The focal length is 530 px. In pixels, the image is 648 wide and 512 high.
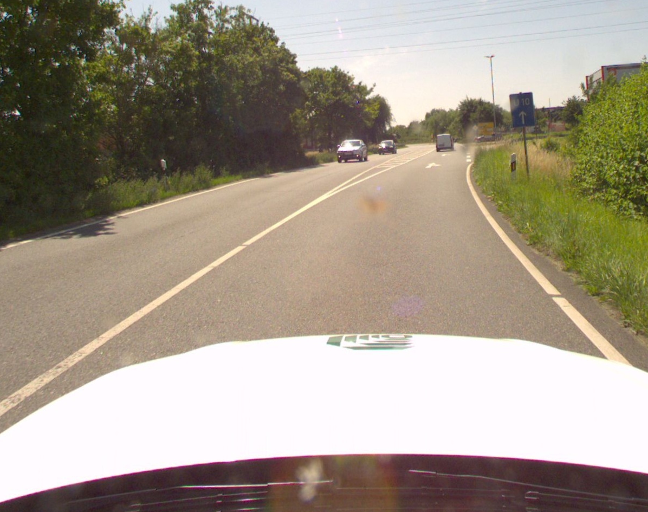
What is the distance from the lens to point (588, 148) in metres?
12.3

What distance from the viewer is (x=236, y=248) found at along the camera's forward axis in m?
7.64

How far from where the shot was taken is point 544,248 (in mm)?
6811

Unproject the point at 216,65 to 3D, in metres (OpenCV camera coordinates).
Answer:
(-4.84, -8.32, 22.62)

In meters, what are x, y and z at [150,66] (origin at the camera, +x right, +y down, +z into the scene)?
(-6.19, -6.59, 18.20)

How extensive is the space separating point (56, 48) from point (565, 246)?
478 inches

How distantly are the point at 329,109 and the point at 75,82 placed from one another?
51.7 m

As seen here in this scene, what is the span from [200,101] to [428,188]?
15.1 metres

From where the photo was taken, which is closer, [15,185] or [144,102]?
[15,185]

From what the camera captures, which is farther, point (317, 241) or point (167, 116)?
point (167, 116)

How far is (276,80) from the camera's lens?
28.4m

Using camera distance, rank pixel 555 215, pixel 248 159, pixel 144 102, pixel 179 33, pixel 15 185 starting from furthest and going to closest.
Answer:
1. pixel 248 159
2. pixel 179 33
3. pixel 144 102
4. pixel 15 185
5. pixel 555 215

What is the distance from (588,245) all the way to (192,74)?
1893 cm

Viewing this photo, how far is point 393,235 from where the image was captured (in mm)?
8175

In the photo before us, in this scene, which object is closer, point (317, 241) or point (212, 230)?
point (317, 241)

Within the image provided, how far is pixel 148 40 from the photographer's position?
68.5 feet

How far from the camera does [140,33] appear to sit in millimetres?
16839

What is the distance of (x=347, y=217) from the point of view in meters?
10.0

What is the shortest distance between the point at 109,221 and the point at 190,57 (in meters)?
10.9

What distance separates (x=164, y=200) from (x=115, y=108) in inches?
190

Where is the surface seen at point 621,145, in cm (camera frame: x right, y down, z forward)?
(548, -195, 914)

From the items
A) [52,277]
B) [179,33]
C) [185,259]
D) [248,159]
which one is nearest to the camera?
[52,277]

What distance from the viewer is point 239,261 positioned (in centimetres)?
678
